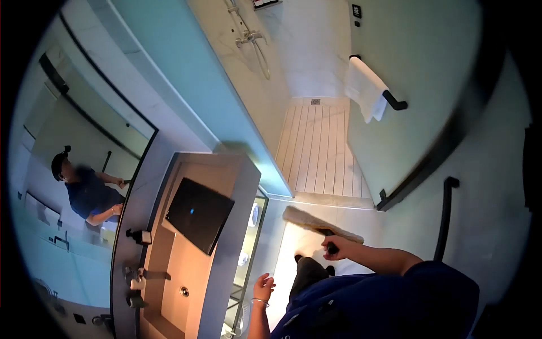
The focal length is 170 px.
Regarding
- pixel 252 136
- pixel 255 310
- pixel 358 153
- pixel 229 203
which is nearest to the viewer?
pixel 255 310

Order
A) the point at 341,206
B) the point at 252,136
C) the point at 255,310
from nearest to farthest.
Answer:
the point at 255,310, the point at 252,136, the point at 341,206

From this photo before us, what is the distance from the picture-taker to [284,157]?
1615 millimetres

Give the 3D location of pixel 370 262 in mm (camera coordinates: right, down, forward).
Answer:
(259, 252, 355)

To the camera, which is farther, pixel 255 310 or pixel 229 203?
pixel 229 203

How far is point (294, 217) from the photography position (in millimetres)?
607

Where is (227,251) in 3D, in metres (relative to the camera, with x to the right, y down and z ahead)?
(-0.179, 0.337, 0.620)

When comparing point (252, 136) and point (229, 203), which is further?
point (252, 136)

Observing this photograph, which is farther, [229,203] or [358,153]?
[358,153]

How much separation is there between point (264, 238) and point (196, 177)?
818mm

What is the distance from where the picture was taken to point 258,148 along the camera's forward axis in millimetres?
787

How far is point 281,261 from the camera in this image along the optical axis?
1.18 meters

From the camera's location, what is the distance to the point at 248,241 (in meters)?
1.03

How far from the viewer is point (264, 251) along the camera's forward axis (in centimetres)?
126.2

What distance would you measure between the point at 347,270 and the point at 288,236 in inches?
20.85

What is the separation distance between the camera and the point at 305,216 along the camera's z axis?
609 mm

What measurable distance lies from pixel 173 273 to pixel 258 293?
57.7 cm

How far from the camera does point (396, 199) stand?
0.91 m

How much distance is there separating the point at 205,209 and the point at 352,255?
0.55 metres

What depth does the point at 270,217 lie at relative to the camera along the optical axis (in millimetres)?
1360

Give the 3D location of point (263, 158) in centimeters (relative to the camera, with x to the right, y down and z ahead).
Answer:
(-4.7, -4.3, 85.4)

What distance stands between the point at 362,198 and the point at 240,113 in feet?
3.77

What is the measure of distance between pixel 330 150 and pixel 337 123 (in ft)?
1.09
